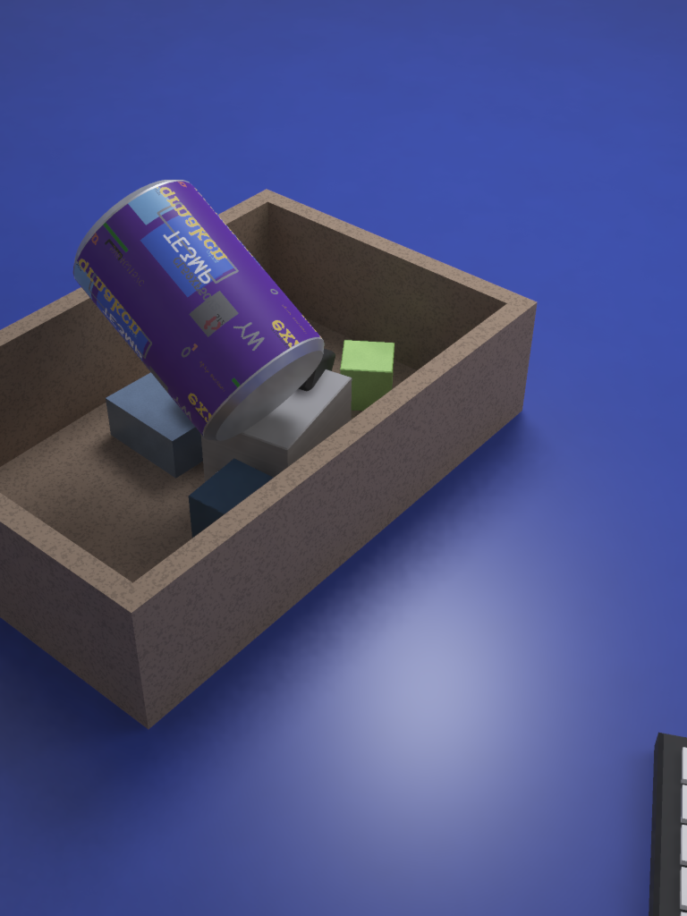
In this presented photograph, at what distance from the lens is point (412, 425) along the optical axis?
60.4 centimetres

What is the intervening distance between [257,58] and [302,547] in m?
0.680

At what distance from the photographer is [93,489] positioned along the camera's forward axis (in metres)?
0.644

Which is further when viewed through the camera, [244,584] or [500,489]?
[500,489]

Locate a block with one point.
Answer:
[154, 426]

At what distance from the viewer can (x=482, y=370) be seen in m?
0.641

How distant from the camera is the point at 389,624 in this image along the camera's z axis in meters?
0.577

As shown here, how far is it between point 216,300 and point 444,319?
0.611 feet

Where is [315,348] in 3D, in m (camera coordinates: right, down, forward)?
(-0.013, -0.052, 0.565)

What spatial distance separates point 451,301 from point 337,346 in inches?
3.71

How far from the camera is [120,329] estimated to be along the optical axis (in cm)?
57.4

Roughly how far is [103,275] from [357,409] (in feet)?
0.626

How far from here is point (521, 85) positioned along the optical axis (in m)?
1.068

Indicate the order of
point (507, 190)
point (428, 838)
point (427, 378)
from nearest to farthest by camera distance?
point (428, 838)
point (427, 378)
point (507, 190)

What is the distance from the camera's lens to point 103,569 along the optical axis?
498 mm

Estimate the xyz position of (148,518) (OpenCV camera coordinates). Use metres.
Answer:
(-0.102, 0.031, 0.627)

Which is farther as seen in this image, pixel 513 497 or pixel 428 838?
pixel 513 497

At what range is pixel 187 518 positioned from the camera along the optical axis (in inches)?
24.70
